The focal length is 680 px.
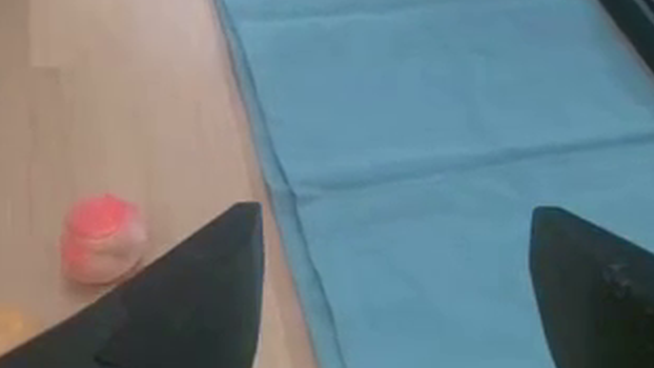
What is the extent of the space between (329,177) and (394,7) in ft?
0.43

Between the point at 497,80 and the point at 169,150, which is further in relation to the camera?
the point at 497,80

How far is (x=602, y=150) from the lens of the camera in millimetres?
345

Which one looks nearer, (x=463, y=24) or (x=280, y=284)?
(x=280, y=284)

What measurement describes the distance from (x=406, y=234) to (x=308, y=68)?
10.6cm

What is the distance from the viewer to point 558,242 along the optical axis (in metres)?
0.09

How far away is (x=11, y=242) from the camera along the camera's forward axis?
0.28 meters

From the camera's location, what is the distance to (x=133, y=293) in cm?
7.8

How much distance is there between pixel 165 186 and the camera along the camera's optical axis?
302mm

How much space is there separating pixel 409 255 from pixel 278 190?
64mm

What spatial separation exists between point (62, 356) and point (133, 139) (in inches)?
10.31

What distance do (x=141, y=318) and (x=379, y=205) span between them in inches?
9.45

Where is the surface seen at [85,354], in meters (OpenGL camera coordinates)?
(-0.022, -0.016, -0.064)

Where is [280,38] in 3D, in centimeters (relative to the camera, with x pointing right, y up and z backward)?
(-2.5, 7.8, -36.1)

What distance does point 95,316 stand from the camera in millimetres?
72

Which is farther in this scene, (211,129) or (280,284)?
(211,129)

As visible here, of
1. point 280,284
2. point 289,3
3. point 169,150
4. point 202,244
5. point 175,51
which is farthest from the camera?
point 289,3

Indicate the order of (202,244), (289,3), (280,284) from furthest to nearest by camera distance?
(289,3) > (280,284) > (202,244)

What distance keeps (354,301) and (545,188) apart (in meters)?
0.11

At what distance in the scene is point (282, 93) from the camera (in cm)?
33.9

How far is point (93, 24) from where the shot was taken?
1.164 feet

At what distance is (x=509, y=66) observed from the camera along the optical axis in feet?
1.23

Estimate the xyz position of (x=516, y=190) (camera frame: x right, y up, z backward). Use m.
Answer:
(0.089, -0.003, -0.323)
